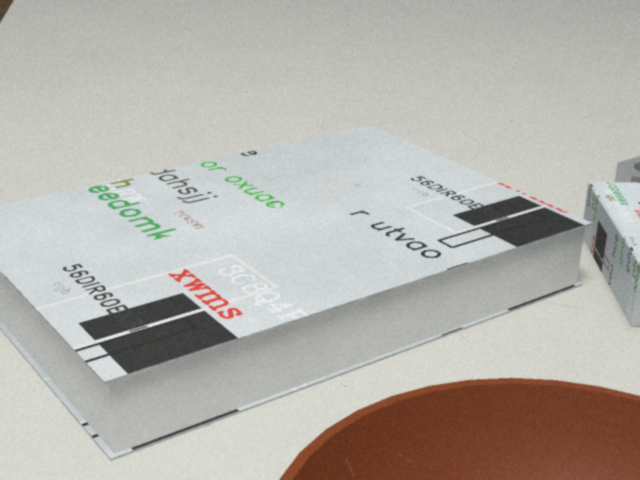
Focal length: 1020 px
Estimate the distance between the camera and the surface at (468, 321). about 15.7 in
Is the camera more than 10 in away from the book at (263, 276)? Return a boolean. true
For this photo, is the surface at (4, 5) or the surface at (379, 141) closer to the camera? the surface at (379, 141)
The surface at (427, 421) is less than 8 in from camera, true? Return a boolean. false
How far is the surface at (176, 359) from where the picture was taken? about 12.5 in
